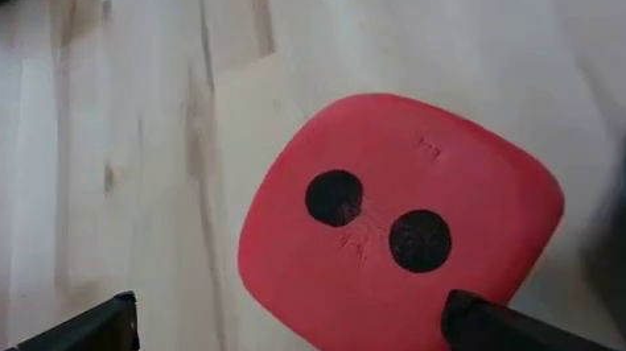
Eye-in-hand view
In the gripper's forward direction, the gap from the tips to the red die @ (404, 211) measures 15 mm.
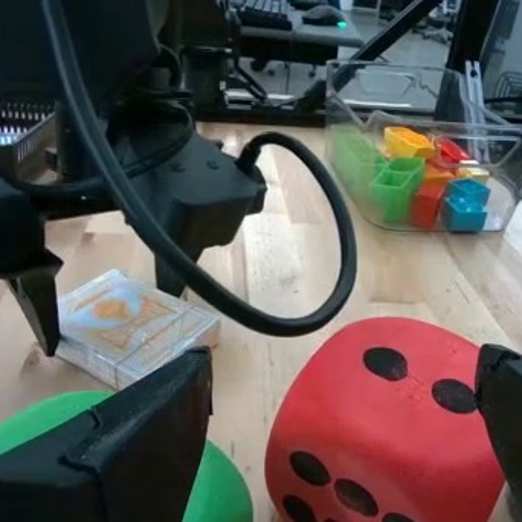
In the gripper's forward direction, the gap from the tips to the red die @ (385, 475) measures 29 mm.
